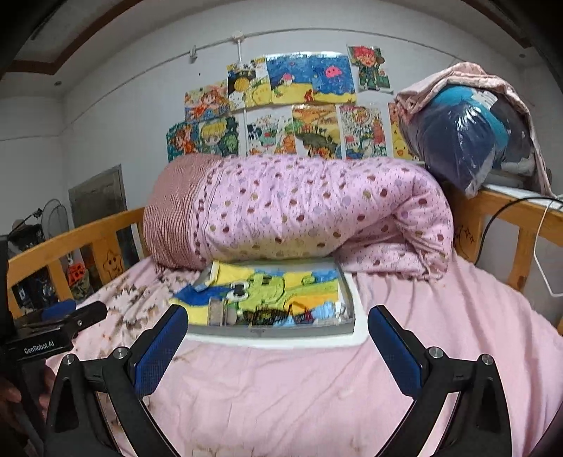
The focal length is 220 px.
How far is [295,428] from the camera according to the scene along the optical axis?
181mm

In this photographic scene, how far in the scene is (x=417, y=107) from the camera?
16.68 inches

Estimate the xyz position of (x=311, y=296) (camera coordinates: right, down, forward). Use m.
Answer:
(0.072, 0.111, 0.453)

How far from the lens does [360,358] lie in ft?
0.877

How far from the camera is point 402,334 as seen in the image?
77 millimetres

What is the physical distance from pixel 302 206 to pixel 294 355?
12.30 inches

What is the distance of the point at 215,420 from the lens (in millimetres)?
196

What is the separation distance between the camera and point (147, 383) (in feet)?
0.201

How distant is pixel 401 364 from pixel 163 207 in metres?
0.695

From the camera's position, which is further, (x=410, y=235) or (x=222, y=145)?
(x=222, y=145)

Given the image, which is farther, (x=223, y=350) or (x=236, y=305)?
(x=236, y=305)

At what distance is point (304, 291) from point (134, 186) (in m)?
1.456

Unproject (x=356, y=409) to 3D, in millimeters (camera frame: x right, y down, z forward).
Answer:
(94, 197, 191)

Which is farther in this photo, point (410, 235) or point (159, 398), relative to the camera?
point (410, 235)

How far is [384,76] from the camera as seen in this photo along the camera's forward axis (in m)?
0.902

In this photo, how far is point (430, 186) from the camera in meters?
0.380

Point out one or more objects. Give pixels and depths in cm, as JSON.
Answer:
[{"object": "white slab", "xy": [274, 342], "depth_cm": 33.9}]

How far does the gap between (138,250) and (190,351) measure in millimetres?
1535
